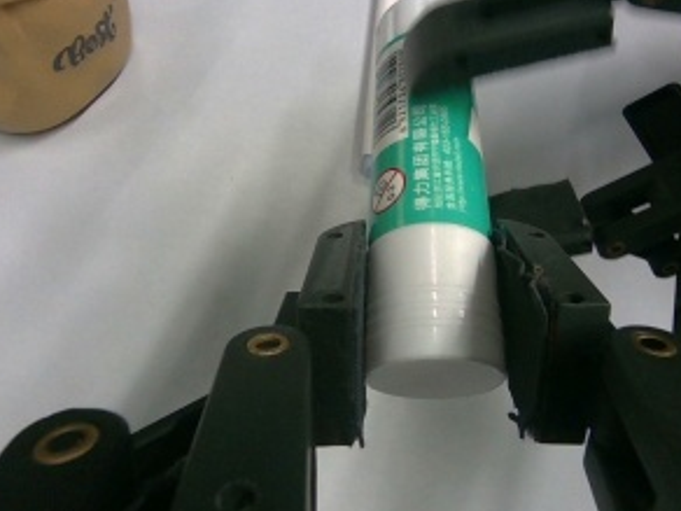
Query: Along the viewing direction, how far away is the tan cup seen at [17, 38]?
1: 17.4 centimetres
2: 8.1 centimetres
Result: 1
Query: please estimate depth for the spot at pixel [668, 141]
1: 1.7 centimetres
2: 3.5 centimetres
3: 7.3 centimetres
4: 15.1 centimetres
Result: 4
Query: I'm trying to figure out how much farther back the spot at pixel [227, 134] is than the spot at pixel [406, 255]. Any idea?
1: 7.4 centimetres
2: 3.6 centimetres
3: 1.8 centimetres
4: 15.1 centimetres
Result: 4
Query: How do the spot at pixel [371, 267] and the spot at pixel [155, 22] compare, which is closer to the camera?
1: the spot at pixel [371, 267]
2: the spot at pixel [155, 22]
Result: 1
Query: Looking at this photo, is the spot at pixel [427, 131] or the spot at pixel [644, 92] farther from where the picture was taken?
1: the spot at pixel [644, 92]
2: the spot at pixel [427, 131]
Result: 1
